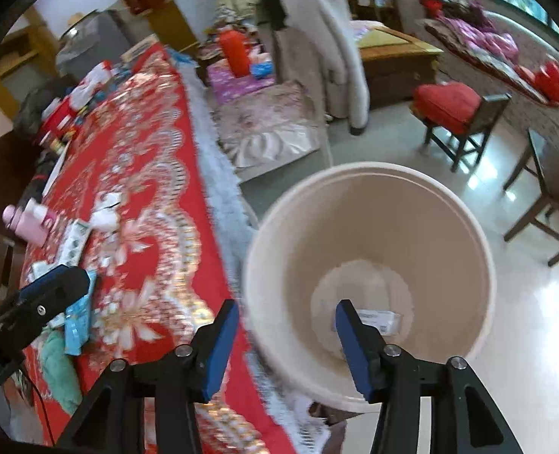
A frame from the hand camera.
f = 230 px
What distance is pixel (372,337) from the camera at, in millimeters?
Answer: 81
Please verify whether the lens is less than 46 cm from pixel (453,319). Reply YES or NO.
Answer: YES
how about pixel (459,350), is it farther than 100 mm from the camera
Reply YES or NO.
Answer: YES
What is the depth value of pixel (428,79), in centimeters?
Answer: 113.8
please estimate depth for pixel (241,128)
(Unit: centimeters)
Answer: 75.8
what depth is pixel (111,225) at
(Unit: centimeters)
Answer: 25.2
